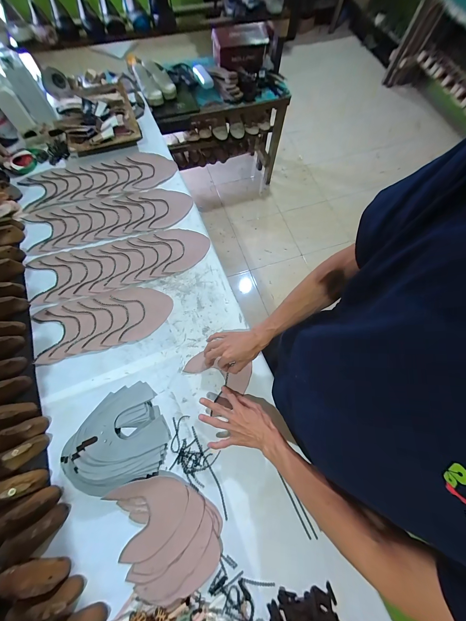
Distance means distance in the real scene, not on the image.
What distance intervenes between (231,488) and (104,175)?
1.069 meters

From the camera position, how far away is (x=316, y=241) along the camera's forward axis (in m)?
1.707

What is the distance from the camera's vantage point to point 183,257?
73.3 centimetres

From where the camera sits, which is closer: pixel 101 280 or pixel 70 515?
pixel 70 515

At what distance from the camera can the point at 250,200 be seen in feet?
5.936

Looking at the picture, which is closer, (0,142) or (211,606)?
(211,606)

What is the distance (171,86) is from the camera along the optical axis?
116.4cm

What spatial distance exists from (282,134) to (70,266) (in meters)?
2.210

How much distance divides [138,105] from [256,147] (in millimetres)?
976

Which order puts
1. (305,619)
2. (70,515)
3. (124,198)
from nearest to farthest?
(305,619) < (70,515) < (124,198)

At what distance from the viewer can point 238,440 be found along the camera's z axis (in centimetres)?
51.1

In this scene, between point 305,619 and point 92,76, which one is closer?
point 305,619

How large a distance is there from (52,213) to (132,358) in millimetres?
587

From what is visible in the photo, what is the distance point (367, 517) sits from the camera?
0.293 metres

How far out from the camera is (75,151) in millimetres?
836

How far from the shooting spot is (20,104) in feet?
2.709

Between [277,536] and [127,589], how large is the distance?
1.086ft

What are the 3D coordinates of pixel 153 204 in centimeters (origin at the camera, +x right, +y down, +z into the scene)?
(-27.8, -37.3, 80.3)

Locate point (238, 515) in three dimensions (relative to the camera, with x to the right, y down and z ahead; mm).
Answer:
(13, 468, 521)

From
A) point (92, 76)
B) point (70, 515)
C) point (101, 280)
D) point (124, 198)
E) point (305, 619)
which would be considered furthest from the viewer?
point (92, 76)

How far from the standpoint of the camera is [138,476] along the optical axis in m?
0.515

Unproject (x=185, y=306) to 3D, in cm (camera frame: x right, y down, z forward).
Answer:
(-14.1, -1.2, 68.3)

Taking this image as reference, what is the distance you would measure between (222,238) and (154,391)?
1322mm
